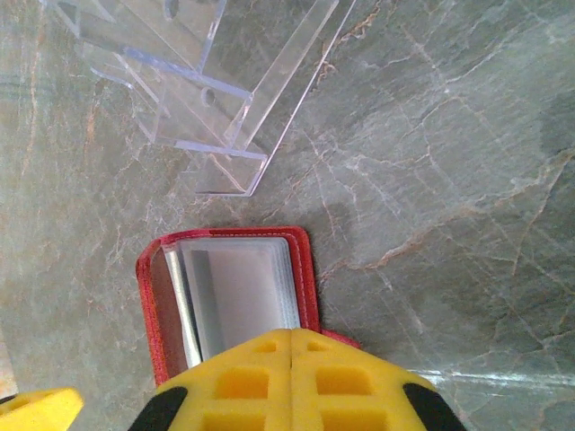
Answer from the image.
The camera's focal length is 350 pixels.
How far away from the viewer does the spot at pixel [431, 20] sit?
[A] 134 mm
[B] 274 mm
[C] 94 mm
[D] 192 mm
C
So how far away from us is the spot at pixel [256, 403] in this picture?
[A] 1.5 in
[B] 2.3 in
B
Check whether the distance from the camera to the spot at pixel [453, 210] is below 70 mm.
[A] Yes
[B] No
B
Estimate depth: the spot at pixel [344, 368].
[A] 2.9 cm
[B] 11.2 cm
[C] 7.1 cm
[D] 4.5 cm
C
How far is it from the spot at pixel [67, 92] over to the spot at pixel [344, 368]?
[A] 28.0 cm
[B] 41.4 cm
A
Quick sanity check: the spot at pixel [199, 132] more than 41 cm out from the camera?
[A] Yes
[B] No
B
